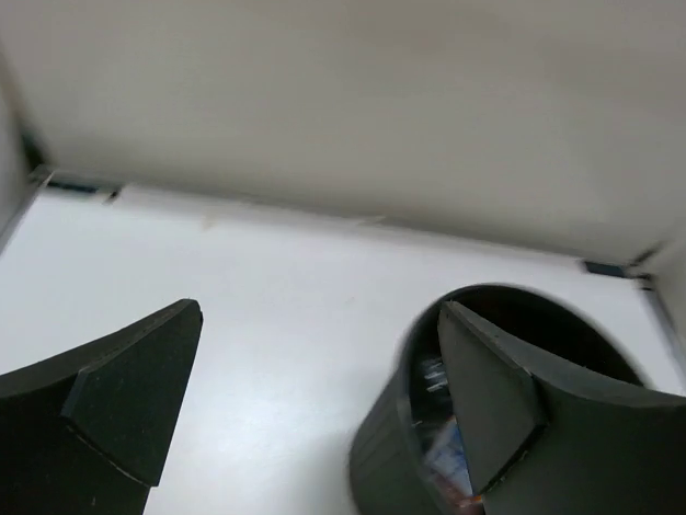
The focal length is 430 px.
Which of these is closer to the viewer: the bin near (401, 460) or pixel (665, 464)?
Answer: pixel (665, 464)
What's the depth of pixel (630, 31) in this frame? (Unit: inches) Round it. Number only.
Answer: 21
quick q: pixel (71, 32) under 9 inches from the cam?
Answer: no
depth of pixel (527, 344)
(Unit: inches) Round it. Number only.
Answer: 4
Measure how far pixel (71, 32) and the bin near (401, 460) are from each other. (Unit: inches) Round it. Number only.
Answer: 25
